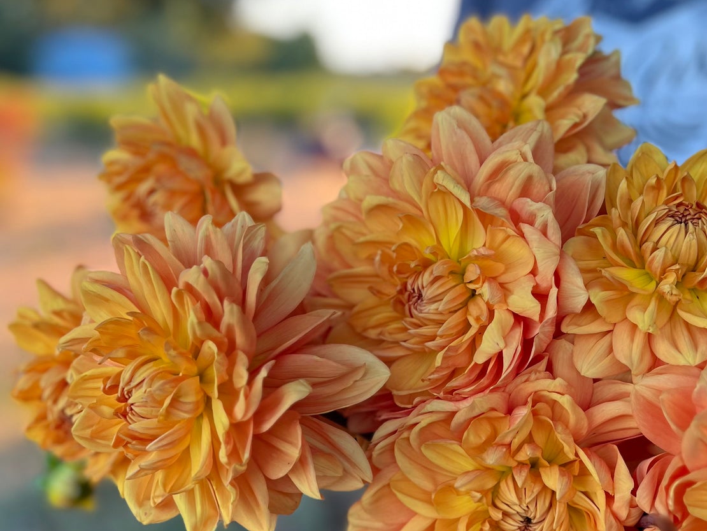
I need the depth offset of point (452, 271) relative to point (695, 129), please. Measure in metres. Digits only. -0.352
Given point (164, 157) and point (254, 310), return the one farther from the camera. point (164, 157)
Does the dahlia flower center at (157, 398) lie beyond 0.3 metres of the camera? yes
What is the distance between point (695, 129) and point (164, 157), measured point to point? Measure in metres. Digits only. 0.423
